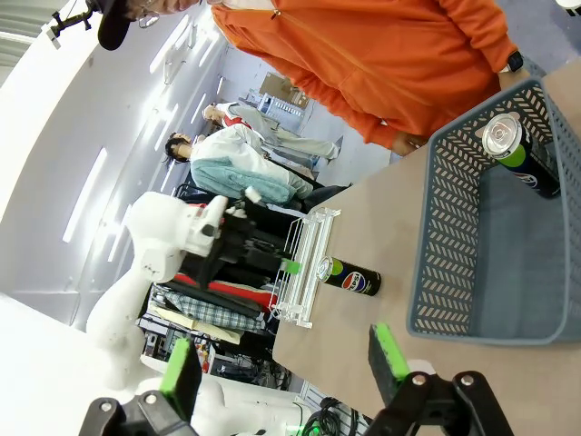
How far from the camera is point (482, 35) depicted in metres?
0.446

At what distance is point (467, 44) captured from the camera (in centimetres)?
49.9

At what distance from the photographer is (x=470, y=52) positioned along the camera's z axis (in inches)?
20.01

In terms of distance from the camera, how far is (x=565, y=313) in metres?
0.215

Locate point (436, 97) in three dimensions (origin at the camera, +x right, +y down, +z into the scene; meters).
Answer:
(0.304, -0.263, 0.586)

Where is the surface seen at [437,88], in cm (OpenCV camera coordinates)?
(29.8, -27.5, 56.7)

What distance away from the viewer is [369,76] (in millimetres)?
586

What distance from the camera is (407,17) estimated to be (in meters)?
0.486

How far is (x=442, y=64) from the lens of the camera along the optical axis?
532 mm

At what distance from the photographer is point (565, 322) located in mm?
212

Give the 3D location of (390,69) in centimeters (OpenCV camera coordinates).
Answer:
(20.0, -30.1, 55.9)

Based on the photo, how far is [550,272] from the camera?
34.0 cm
